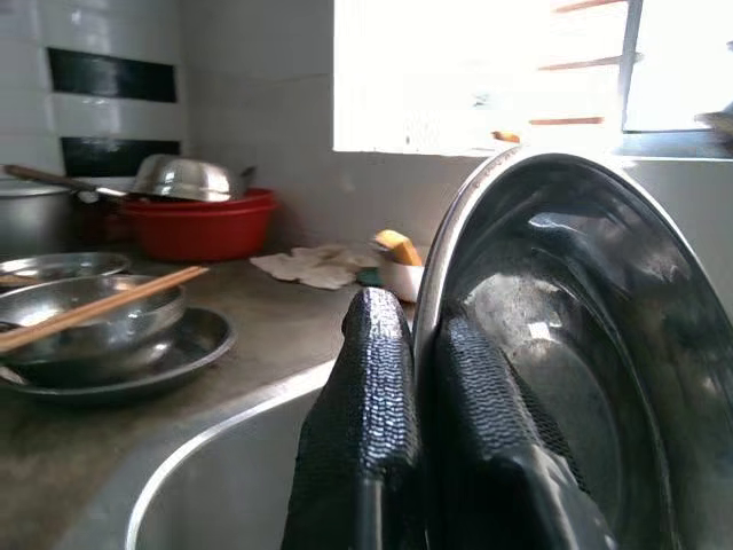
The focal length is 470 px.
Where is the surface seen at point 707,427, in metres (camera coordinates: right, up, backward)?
(0.121, -0.056, -0.165)

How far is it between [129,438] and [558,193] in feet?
1.000

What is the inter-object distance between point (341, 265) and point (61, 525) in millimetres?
532

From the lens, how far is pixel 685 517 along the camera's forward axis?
15.9cm

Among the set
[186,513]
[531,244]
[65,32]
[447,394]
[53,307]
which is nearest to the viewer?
[447,394]

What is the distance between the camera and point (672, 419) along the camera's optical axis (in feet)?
0.563

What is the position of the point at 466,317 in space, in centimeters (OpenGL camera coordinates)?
(1.8, -0.9, -8.6)

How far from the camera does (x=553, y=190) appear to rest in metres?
0.149

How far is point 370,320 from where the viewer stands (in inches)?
3.16

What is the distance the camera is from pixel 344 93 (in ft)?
2.654

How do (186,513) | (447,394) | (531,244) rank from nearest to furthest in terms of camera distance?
(447,394) → (531,244) → (186,513)

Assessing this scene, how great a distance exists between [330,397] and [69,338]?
326 millimetres

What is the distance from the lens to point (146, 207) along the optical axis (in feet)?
2.469

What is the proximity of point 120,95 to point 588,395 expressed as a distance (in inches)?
47.16

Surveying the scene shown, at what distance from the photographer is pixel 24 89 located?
959 millimetres

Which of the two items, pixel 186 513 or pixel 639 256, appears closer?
pixel 639 256

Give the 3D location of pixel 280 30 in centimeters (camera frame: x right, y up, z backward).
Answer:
(-16.4, 44.7, -86.3)

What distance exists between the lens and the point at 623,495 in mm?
161

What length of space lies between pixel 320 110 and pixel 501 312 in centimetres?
75.2

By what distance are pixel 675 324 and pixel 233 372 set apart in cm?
33.3

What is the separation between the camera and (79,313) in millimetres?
331

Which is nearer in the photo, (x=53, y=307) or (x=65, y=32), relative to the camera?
(x=53, y=307)

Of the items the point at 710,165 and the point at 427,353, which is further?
the point at 710,165
